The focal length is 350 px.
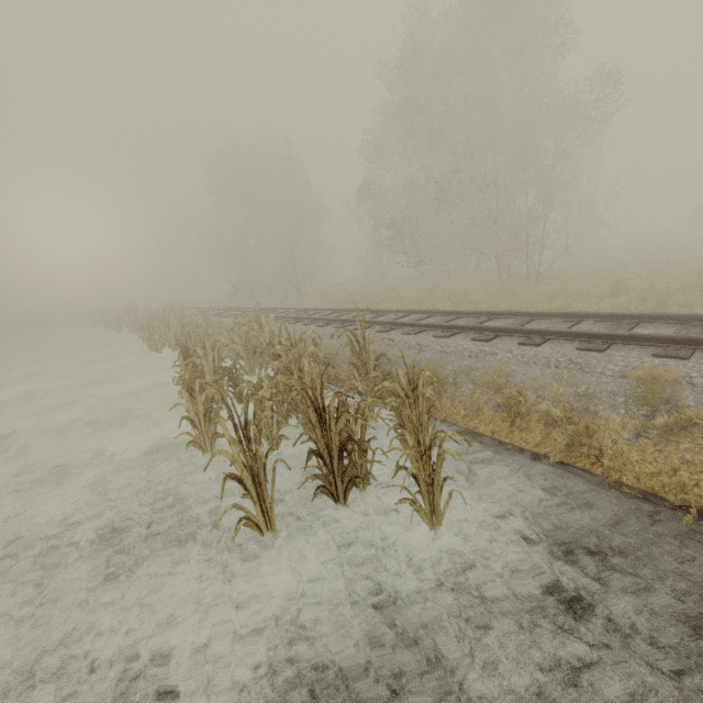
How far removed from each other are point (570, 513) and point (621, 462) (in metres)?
0.92

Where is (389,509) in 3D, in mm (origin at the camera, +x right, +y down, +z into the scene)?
(448, 1864, 4156)

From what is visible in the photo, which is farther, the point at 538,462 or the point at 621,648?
the point at 538,462

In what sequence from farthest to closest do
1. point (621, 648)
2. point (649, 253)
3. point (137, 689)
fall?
point (649, 253) > point (137, 689) > point (621, 648)

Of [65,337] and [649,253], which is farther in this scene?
[65,337]

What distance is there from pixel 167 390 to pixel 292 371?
6792 mm

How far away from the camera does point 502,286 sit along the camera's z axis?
17.3 m

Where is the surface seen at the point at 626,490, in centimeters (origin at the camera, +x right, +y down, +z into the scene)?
(290, 146, 371)

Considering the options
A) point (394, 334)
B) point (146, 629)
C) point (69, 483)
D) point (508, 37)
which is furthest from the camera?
point (508, 37)

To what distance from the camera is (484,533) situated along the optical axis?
358cm

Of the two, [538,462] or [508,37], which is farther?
[508,37]

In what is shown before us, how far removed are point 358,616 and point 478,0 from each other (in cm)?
2611

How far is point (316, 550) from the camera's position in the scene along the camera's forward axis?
3.74 metres

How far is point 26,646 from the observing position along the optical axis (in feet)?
10.4

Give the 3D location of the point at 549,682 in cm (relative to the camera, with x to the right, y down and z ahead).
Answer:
(132, 220, 234)

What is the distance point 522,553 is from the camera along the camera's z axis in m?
3.28

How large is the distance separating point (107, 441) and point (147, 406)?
1.89m

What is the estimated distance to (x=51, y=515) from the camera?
5109 mm

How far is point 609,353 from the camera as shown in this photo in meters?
5.55

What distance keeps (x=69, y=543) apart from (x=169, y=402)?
529 centimetres

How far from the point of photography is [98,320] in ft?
114

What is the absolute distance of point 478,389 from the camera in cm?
574
